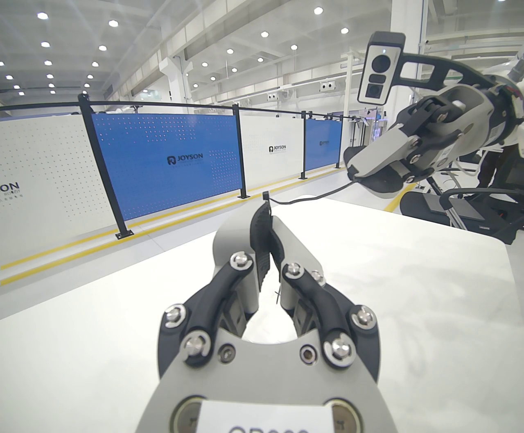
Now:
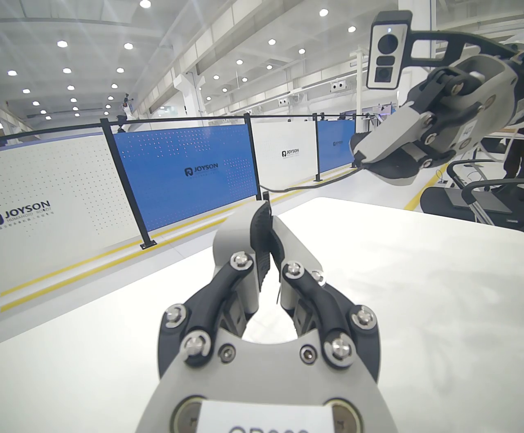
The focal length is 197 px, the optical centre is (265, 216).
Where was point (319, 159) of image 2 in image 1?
[305, 157]
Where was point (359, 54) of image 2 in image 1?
[350, 57]
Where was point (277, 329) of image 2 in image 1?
[266, 325]
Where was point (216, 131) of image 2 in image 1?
[202, 120]
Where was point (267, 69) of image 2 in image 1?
[257, 61]
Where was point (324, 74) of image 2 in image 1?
[315, 72]
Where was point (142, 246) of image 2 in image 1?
[118, 235]
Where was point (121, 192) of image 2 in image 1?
[98, 178]
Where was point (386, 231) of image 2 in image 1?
[369, 230]
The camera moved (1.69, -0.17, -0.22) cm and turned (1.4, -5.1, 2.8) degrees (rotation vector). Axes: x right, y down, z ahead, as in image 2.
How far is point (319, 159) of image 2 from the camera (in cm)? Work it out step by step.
Match in image 1: (305, 157)
Lens distortion: small
With the camera's turn undone = (305, 157) rotated by (-1.4, 5.1, -2.8) degrees = (320, 159)
Disparity in x = 320 − 319 = 1 px, too small to triangulate
Depth by eye ≈ 330.1 cm
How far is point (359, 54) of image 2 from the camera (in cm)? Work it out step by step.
Match in image 1: (350, 57)
Lens distortion: too large to triangulate
Depth by eye ≈ 393.7 cm
